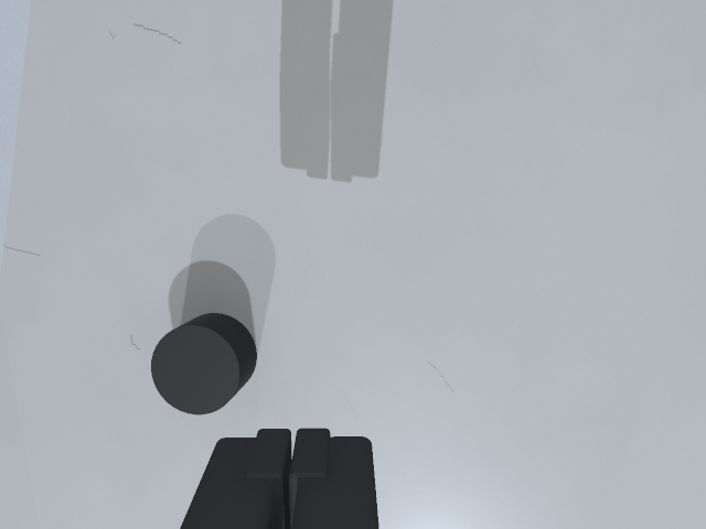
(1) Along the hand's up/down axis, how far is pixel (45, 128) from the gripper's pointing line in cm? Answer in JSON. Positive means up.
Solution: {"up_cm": 6.9}
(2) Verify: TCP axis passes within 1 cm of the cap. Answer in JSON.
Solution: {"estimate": false}
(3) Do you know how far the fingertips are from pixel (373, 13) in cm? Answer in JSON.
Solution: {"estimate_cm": 13.5}
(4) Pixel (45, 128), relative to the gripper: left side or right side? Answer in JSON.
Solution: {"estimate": "left"}
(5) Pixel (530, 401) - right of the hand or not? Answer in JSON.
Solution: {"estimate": true}
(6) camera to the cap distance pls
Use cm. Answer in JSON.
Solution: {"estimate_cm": 16.7}
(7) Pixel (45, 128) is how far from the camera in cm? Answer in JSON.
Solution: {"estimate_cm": 18.3}
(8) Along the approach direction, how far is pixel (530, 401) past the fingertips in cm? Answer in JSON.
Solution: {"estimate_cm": 6.7}
